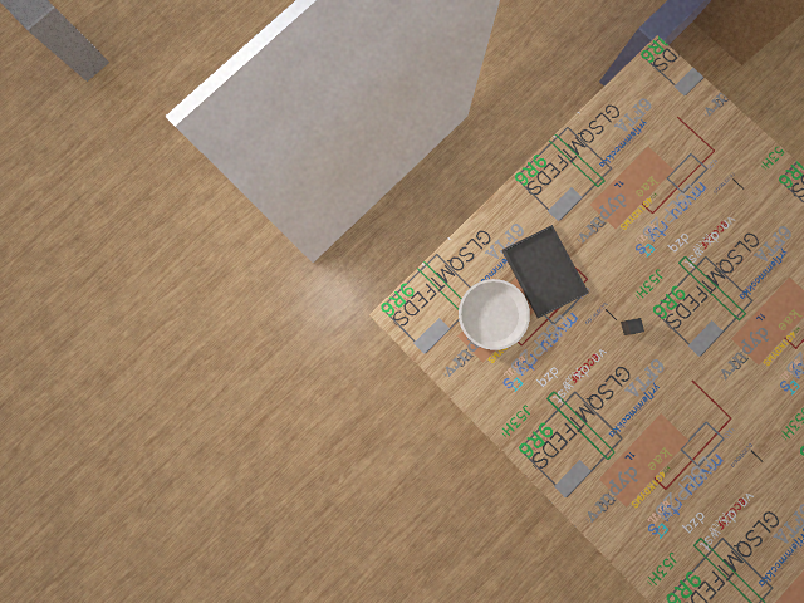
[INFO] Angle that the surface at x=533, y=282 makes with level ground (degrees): 1
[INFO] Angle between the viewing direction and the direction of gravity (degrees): 6
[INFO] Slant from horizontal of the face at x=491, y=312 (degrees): 0
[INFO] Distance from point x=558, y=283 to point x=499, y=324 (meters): 0.130
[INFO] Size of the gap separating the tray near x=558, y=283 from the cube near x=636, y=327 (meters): 0.076
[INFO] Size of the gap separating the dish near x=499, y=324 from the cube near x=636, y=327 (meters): 0.168
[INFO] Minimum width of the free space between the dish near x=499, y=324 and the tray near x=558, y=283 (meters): 0.013
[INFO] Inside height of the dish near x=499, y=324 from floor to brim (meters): 0.020
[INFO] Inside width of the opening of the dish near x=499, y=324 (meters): 0.113
